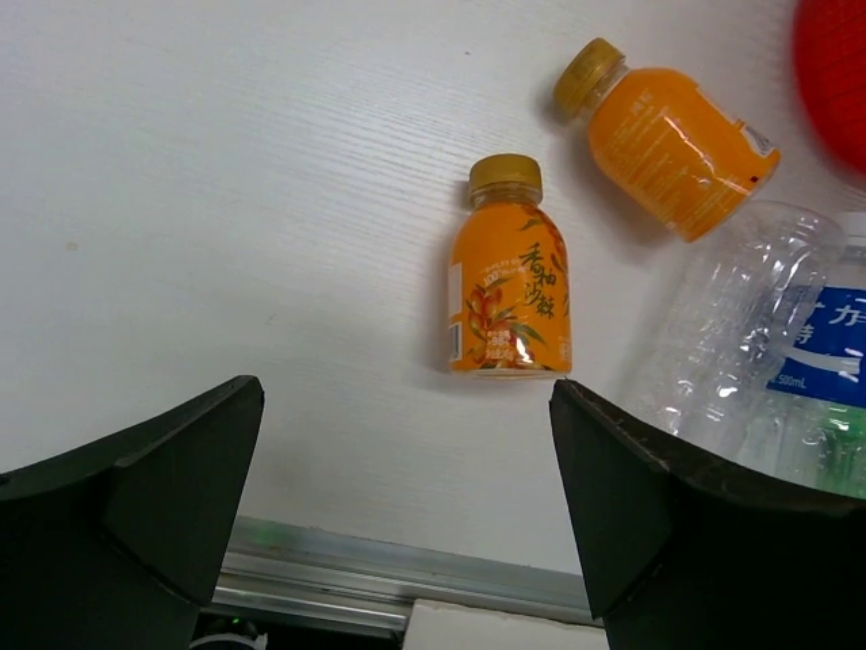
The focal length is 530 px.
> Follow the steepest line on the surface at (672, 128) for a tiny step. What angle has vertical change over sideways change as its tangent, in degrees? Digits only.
18
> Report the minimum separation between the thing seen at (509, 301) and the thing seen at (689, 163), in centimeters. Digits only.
3.5
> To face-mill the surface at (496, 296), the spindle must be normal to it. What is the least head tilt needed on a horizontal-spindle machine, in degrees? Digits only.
58
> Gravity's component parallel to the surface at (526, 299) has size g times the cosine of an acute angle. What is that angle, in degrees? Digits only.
75
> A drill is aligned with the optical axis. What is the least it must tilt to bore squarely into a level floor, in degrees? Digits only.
11
